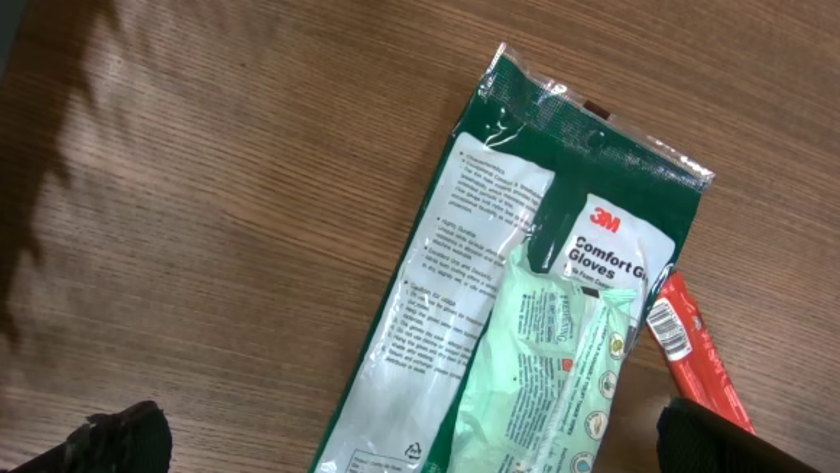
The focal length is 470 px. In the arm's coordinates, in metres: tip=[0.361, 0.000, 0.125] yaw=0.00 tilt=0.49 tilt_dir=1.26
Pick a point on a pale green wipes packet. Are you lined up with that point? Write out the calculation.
Pale green wipes packet: pixel (540, 388)
Spot straight below the gripper: (369, 337)
Offset right in the image: about 0.071 m
Offset up in the image: about -0.018 m
Image right, in the arm's axes = (cos(yaw), sin(yaw)) = (cos(0.00), sin(0.00)) = (1.000, 0.000)
Image up, in the arm's axes = (-sin(yaw), cos(yaw)) = (0.000, 1.000)
Move = offset right * image right + offset up * image up = 0.071 * (1.000, 0.000) + (-0.018) * (0.000, 1.000) = (0.071, -0.018) m
New position = tip + move = (0.361, 0.000) + (0.071, -0.018) = (0.432, -0.018) m
Length of the move = sqrt(0.071^2 + (-0.018)^2) = 0.073 m
Lined up (within 0.02 m)? 0.073 >= 0.02, so no
